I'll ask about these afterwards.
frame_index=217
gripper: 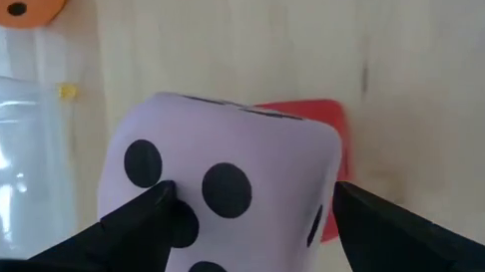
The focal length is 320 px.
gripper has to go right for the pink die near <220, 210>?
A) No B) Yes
A) No
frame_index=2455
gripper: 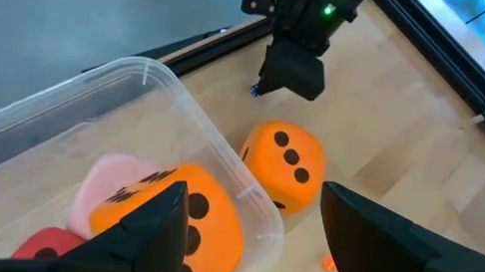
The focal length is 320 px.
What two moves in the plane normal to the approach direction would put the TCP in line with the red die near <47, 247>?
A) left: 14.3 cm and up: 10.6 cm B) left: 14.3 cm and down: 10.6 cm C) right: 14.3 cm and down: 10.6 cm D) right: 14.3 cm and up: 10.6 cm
B) left: 14.3 cm and down: 10.6 cm
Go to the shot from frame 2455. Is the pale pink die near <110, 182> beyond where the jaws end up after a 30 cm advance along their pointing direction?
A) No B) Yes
A) No
